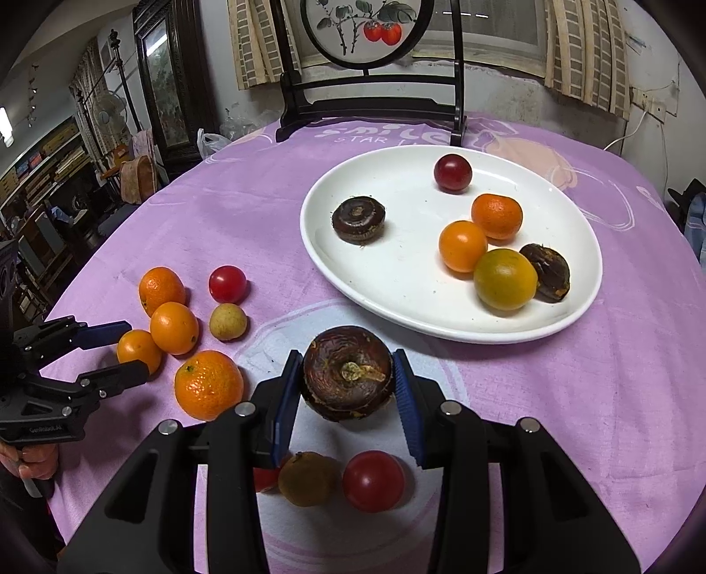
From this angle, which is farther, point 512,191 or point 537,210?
point 512,191

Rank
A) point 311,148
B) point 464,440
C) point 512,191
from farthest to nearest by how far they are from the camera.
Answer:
point 311,148
point 512,191
point 464,440

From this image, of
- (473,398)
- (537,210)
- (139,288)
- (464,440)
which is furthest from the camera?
(537,210)

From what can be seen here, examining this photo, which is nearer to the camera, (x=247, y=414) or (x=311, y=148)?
(x=247, y=414)

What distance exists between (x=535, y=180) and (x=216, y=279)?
12.29 inches

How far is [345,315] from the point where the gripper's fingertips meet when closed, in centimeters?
5.0

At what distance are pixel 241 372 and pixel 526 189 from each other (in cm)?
30.7

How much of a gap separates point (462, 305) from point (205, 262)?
0.22 m

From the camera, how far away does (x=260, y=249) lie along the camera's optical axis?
0.23 m

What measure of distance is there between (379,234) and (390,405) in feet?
0.44

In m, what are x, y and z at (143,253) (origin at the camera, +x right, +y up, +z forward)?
(-0.256, 0.043, 0.264)

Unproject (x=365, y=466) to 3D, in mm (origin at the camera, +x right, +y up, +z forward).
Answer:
(7, -75, 96)

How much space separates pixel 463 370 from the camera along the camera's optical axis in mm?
138

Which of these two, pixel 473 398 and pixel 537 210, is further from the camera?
pixel 537 210

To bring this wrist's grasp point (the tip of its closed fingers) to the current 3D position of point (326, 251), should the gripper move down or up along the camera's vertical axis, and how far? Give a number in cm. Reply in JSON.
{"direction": "up", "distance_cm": 6.3}

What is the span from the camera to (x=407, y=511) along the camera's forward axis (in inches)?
3.73

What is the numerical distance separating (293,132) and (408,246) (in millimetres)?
436

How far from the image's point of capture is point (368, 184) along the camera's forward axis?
0.26 m

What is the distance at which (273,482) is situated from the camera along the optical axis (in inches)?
3.88

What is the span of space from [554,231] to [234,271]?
0.903 feet

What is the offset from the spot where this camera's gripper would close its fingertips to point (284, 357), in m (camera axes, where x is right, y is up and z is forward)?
(-0.042, -0.006, 0.032)

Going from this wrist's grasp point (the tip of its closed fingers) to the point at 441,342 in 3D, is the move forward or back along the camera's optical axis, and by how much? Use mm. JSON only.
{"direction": "forward", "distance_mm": 23}

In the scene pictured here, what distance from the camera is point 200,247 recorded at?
0.25 metres

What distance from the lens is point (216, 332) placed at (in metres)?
0.16

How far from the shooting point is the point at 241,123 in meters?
1.22

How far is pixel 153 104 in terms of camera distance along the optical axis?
1.07 meters

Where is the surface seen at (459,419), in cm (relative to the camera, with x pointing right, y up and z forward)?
(3.2, -3.9, 6.9)
